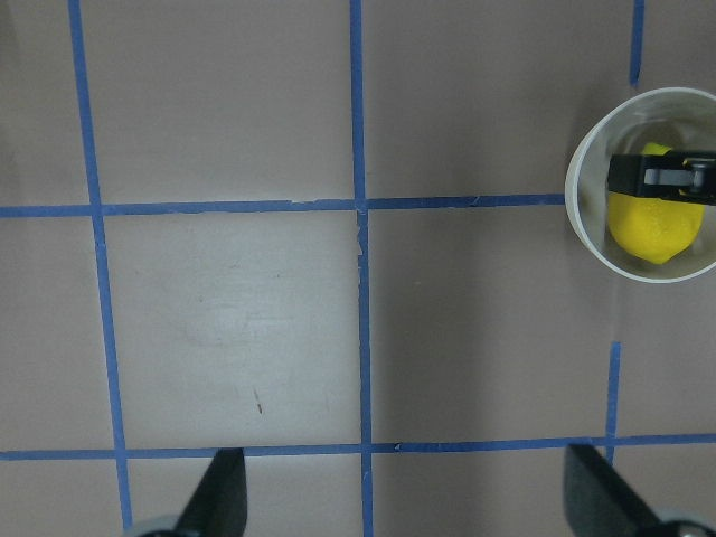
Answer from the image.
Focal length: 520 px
the surface at (x=319, y=449) depth estimate (inches) = 20.2
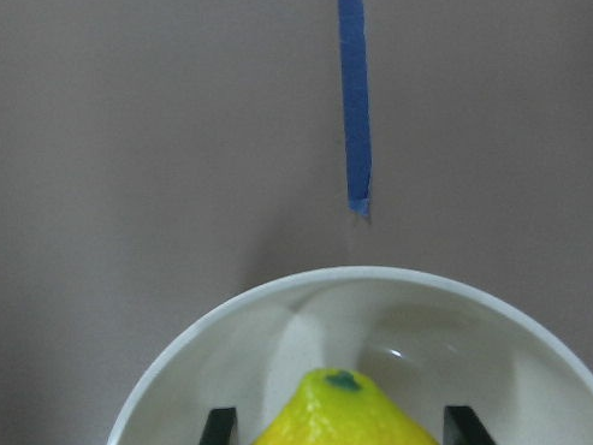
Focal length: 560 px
the surface at (x=559, y=307) depth estimate (inches) = 8.4
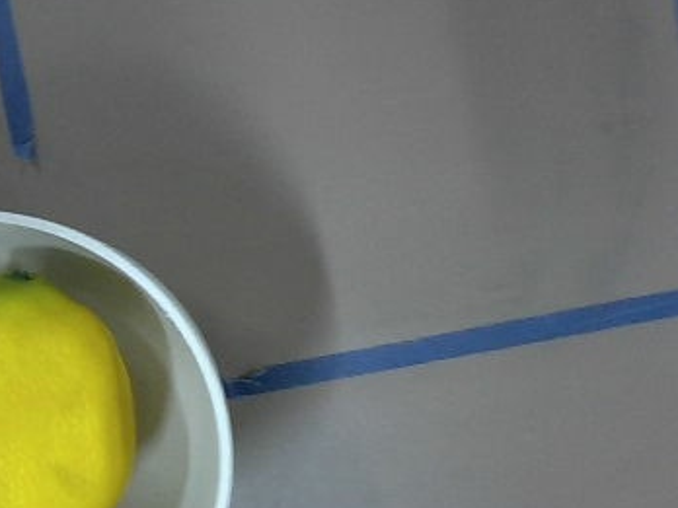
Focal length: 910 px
the surface at (x=174, y=117) depth estimate (inches) = 12.9
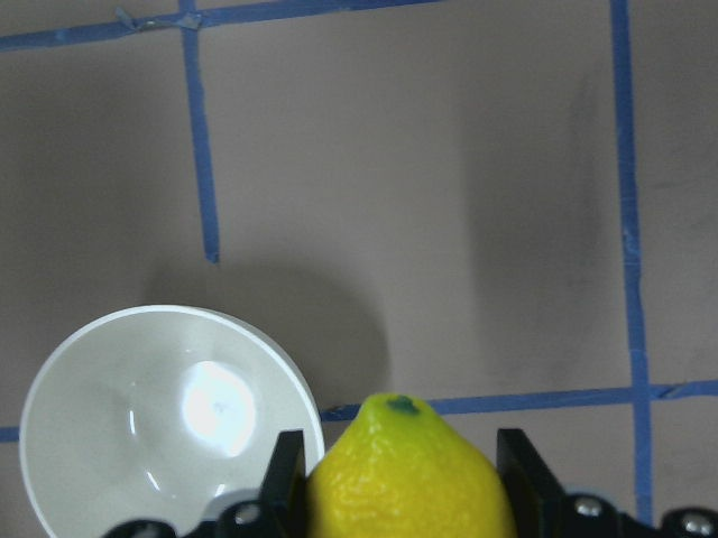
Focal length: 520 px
the surface at (x=426, y=266) depth estimate (inches) = 12.0
